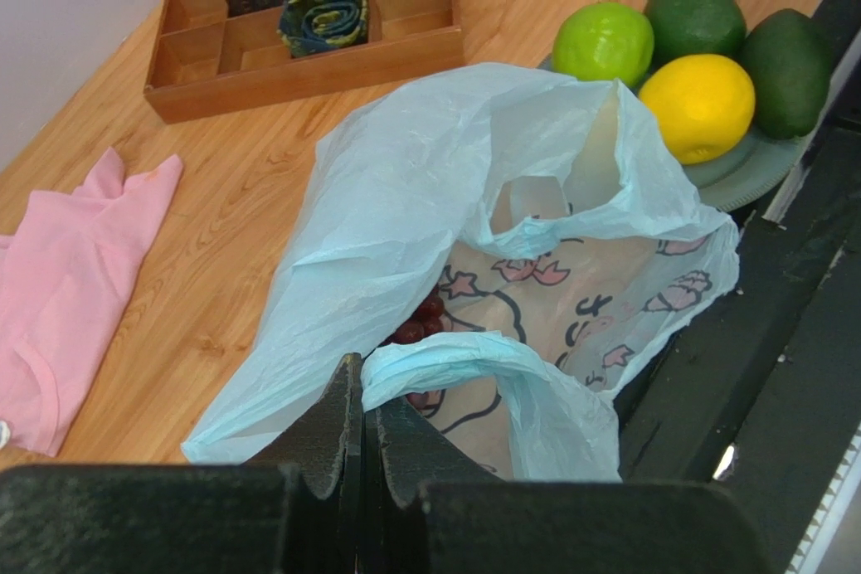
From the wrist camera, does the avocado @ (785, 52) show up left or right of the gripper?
right
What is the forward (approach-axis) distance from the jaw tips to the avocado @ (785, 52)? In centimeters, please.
about 30.6 centimeters
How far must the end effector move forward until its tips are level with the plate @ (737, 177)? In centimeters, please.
about 26.3 centimeters
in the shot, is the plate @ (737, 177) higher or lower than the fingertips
higher
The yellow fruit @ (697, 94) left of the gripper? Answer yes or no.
no
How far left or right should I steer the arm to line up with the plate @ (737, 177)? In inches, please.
11.3 inches to the right
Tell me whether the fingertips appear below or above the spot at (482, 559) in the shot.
above
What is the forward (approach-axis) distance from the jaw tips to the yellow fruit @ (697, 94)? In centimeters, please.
about 27.8 centimeters
